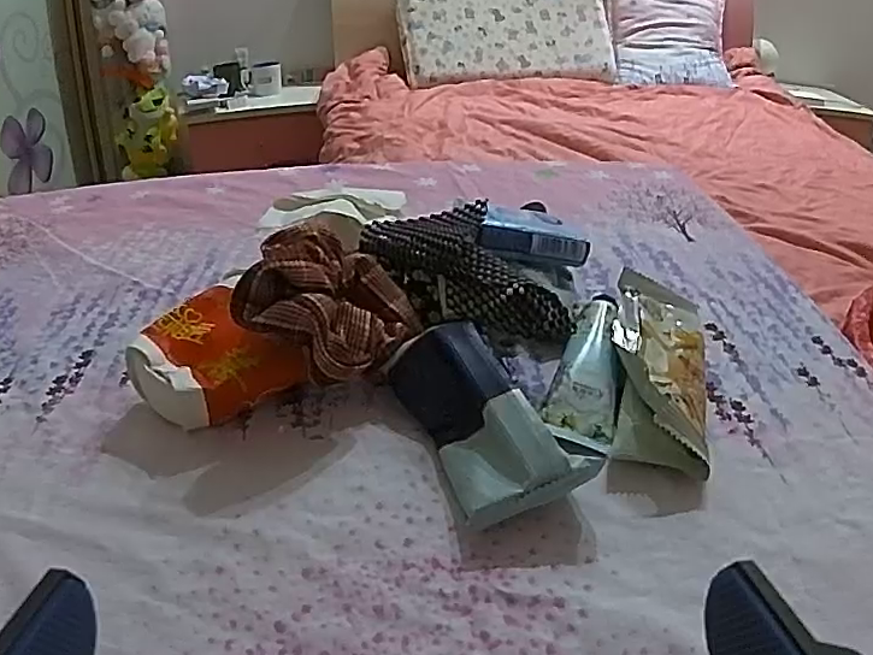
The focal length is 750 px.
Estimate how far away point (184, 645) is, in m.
0.247
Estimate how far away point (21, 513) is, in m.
0.301
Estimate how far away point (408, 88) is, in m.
2.083
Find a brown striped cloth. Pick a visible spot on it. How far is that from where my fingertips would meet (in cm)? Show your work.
Where the fingertips would meet: at (401, 571), depth ≈ 13.1 cm
Brown striped cloth: at (318, 293), depth ≈ 34.6 cm
Forward = object depth − fingertip depth = 34.6 − 13.1 = 21.5 cm
Right of the fingertips ≈ -3.9 cm
Down from the fingertips ≈ -7.4 cm
Total distance = √(forward² + right² + down²) = √(21.5² + (-3.9)² + (-7.4)²) = 23.1 cm
